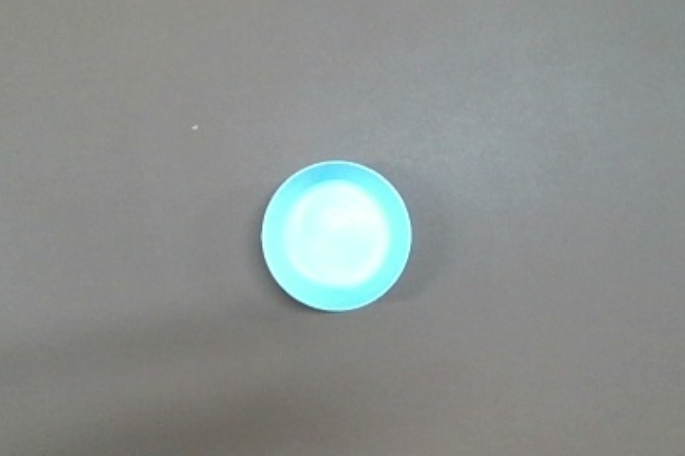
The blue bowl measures 123 mm across.
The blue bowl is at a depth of 584 mm.
